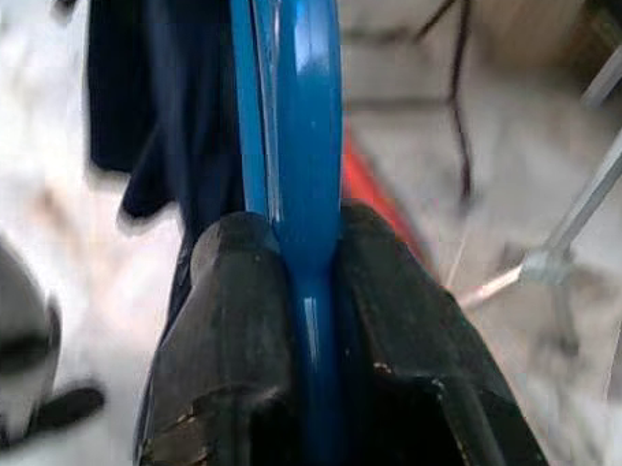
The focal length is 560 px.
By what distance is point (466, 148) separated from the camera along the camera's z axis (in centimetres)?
123.7

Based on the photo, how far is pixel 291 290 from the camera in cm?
7.5

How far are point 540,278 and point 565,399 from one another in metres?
0.332

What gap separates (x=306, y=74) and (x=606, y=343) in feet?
4.061

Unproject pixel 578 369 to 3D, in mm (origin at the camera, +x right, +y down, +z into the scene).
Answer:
(513, 264, 1083)

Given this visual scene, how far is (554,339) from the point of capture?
3.659 feet

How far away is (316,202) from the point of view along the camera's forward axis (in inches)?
2.88

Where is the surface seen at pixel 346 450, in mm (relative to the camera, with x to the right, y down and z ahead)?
(5, 29, 72)

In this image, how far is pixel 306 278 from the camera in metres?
0.076

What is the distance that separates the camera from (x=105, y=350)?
0.922 metres

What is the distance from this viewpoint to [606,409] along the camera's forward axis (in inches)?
41.10

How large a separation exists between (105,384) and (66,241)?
314 millimetres

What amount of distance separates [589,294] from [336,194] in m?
1.278

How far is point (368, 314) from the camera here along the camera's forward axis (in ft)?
0.214

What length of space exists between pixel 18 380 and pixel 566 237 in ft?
2.392

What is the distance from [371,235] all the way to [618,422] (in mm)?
1155

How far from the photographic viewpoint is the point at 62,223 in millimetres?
1061

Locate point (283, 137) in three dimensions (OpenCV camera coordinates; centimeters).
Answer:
(-0.4, -1.2, 7.1)
